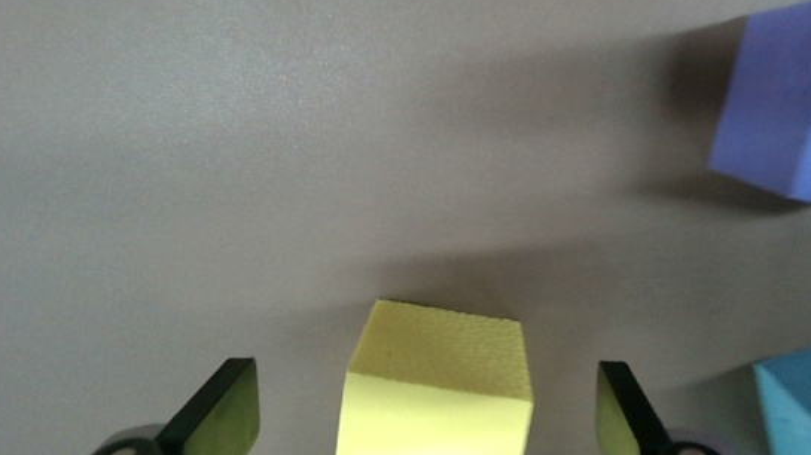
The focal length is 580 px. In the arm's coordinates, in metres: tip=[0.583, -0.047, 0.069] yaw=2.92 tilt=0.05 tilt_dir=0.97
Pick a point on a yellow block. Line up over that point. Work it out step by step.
Yellow block: pixel (436, 393)
Going straight down, the gripper lands at: (434, 344)
Offset right in the picture ~ 0.002 m
Offset up in the picture ~ -0.007 m
Picture right, in the arm's axes = (cos(yaw), sin(yaw)) = (cos(2.92), sin(2.92)) = (-0.976, 0.220)
Picture up, in the arm's axes = (-sin(yaw), cos(yaw)) = (-0.220, -0.976)
Move = offset right * picture right + offset up * picture up = 0.002 * (-0.976, 0.220) + (-0.007) * (-0.220, -0.976) = (0.000, 0.007) m
New position = tip + move = (0.583, -0.047) + (0.000, 0.007) = (0.583, -0.040) m
Length of the move = sqrt(0.000**2 + 0.007**2) = 0.007 m
Lined up to begin with (within 0.02 m)? 0.007 < 0.02, so yes
